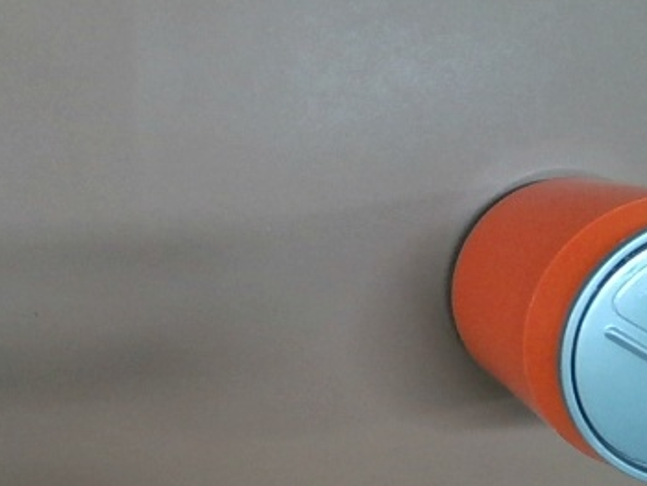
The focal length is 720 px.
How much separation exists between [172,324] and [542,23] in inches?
15.29

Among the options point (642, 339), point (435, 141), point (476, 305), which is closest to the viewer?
point (642, 339)

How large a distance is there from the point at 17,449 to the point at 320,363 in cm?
28.5

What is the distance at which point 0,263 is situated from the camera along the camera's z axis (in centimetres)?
58.5

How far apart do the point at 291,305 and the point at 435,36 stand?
248 mm

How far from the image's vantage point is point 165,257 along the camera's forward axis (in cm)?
59.9

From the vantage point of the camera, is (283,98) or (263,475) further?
(263,475)

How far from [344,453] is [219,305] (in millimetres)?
176

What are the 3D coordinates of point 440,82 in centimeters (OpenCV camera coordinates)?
(9.2, -12.9, 60.1)

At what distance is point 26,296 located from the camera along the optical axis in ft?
1.94

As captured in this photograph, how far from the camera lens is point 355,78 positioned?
59.4 centimetres

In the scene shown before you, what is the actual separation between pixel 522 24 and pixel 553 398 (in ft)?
1.01

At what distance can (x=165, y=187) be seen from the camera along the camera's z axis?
59.1 cm

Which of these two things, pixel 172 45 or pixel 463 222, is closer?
pixel 172 45

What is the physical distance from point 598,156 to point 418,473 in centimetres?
31.2

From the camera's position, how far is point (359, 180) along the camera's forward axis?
60.6 centimetres

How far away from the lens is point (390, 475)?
2.118 feet

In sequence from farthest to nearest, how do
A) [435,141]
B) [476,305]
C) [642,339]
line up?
[435,141], [476,305], [642,339]

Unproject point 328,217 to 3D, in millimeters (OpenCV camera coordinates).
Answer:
(2, -21, 607)

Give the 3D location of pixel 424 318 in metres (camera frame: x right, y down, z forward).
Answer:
(0.085, 0.066, 0.628)

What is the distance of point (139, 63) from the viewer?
0.57 m

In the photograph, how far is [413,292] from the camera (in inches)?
24.56

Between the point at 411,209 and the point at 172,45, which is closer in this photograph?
the point at 172,45
